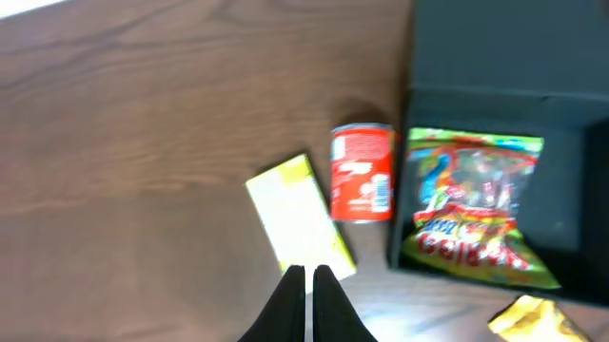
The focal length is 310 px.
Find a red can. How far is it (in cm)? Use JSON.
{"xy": [363, 174], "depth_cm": 31.2}
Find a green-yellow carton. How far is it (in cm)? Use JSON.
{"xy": [298, 225], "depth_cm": 35.4}
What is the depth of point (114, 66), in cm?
48.3
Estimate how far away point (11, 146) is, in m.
0.507
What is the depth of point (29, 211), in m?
0.480
